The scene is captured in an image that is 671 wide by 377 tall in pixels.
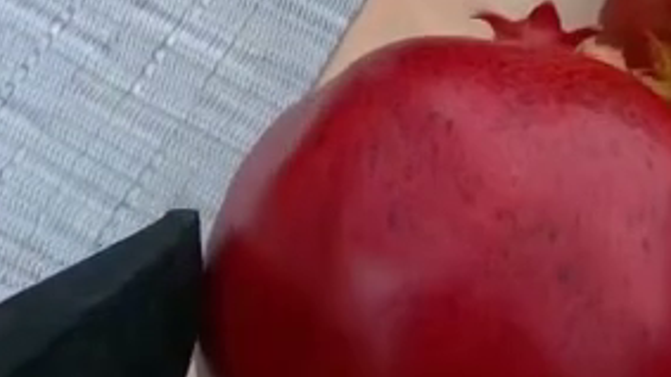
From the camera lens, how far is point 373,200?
88 mm

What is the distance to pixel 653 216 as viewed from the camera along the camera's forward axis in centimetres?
8.5

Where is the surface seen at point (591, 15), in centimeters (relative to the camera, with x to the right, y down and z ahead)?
(5.8, -3.9, 16.7)

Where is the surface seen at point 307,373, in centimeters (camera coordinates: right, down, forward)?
(-0.3, 2.1, 9.0)

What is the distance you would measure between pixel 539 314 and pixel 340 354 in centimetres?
2.2

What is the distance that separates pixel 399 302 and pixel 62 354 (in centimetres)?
3.3

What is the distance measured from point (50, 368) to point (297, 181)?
0.034 m

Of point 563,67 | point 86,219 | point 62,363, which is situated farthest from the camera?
point 86,219

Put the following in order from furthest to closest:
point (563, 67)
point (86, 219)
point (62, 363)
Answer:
point (86, 219), point (563, 67), point (62, 363)

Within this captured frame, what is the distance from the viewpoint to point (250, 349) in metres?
0.096

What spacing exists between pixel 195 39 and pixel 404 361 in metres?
0.104

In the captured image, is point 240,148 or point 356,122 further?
point 240,148

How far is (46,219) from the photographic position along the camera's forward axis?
0.520 ft

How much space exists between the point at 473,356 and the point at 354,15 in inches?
4.03

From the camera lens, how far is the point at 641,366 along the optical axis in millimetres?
81

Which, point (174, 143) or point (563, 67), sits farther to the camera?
point (174, 143)

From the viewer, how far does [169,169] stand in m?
0.160

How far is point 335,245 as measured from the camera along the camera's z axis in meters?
0.088

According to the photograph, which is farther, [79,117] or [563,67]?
[79,117]

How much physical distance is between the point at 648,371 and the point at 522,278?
0.66 inches

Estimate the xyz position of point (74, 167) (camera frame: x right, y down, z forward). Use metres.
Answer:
(-0.052, -0.005, 0.161)

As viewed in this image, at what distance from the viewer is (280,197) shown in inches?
3.75

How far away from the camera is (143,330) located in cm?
9.1
